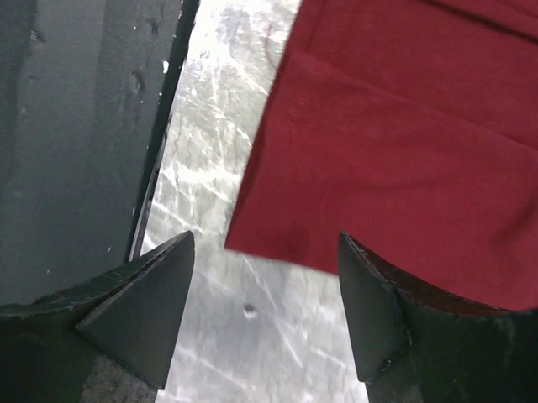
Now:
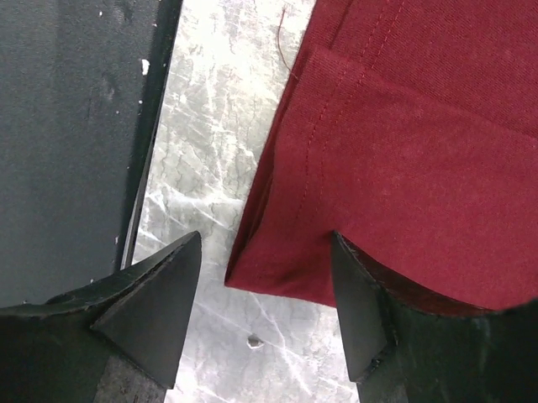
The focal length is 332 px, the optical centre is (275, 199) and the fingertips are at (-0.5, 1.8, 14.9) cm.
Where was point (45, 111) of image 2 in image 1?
[85, 100]
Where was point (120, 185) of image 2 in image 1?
[140, 163]
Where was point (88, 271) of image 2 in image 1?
[107, 241]
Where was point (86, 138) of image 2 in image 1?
[115, 123]
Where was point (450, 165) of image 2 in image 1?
[404, 143]
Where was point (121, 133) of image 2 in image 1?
[143, 119]
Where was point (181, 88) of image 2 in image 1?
[192, 83]
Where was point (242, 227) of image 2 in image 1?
[239, 199]
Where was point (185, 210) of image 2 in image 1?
[192, 184]
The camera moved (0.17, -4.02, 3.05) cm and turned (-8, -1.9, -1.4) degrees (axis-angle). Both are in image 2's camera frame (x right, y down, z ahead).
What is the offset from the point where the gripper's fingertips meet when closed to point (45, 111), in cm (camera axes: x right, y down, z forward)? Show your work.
Same point in image 1: (85, 100)
Lens distortion: small
With the camera's turn undone = (85, 100) rotated by (8, 1.9, 1.4) degrees = (93, 45)
Parallax in y = 45 − 111 = -66 px
Pixels from centre = 45 − 199 = -154 px
Depth = (focal length × move down − pixels from centre × move ahead) ÷ parallax = (332 × (-4.02) − (-154) × 3.05) ÷ (-66) = (-1334.64 − (-469.7)) ÷ (-66) = -864.94 ÷ (-66) = 13.1 cm
Right of the camera = (x − centre x) × depth ÷ focal length = (45 − 275) × 13.1 ÷ 332 = -9.1 cm
Down from the camera = (y − centre y) × depth ÷ focal length = (111 − 199) × 13.1 ÷ 332 = -3.5 cm
From the fingertips = (right, down, depth) − fingertips = (-9.1, -3.5, 13.1) − (-0.5, 1.8, 14.9) = (-8.6, -5.3, -1.8) cm
Is that point where the fingertips would close? no
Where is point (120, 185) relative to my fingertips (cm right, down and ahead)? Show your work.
Same point in image 1: (140, 163)
Lens distortion: small
With the camera's turn undone = (140, 163) rotated by (8, 1.9, 1.4) degrees = (151, 113)
Parallax in y = 113 − 185 = -72 px
Pixels from centre = 113 − 199 = -86 px
Depth = (focal length × move down − pixels from centre × move ahead) ÷ parallax = (332 × (-4.02) − (-86) × 3.05) ÷ (-72) = (-1334.64 − (-262.3)) ÷ (-72) = -1072.34 ÷ (-72) = 14.9 cm
Right of the camera = (x − centre x) × depth ÷ focal length = (120 − 275) × 14.9 ÷ 332 = -7.0 cm
Down from the camera = (y − centre y) × depth ÷ focal length = (185 − 199) × 14.9 ÷ 332 = -0.6 cm
From the fingertips = (right, down, depth) − fingertips = (-7.0, -0.6, 14.9) − (-0.5, 1.8, 14.9) = (-6.5, -2.4, 0.0) cm
Is that point where the fingertips would close? no
